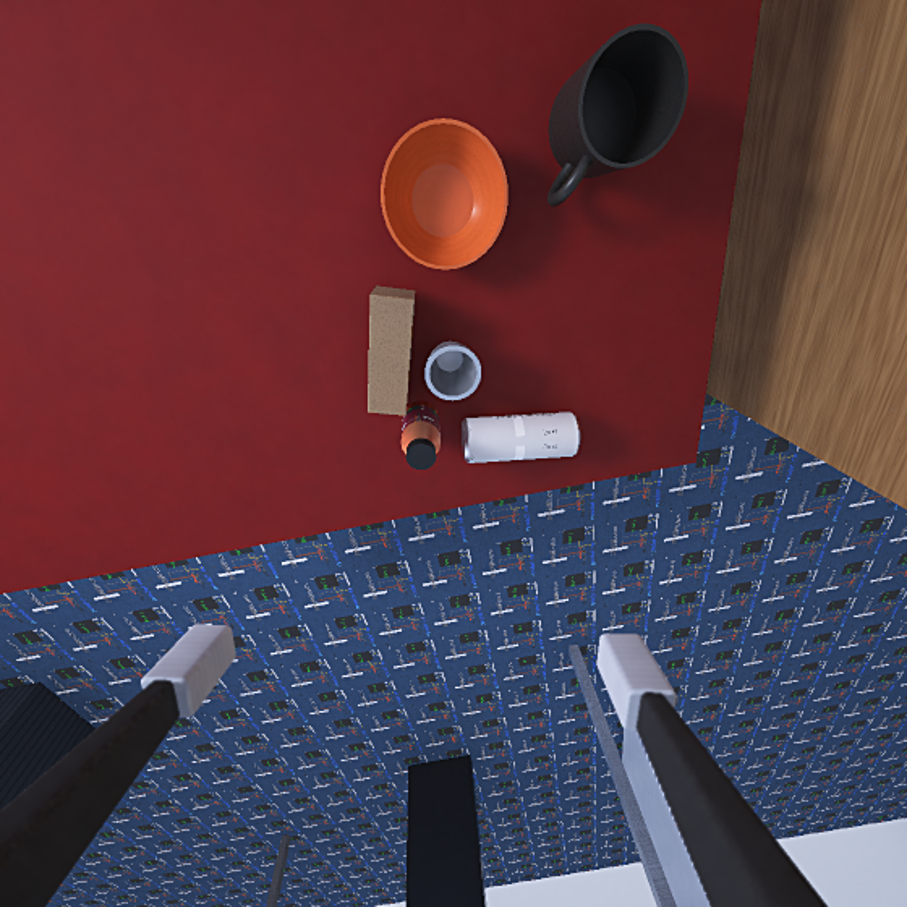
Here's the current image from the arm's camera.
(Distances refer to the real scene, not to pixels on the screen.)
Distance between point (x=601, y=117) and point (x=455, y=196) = 6 inches
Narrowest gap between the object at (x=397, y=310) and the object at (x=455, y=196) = 1 inch
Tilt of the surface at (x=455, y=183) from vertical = 89°
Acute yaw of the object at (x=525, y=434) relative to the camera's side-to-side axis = 2°
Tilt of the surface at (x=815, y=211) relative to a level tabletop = 90°
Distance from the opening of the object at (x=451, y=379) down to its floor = 2 inches
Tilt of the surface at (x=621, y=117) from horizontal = 0°
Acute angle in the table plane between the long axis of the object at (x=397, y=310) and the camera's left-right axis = 83°
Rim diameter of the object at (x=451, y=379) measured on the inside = 2 inches
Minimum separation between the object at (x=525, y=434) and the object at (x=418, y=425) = 1 inch
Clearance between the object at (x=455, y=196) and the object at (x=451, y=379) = 3 inches
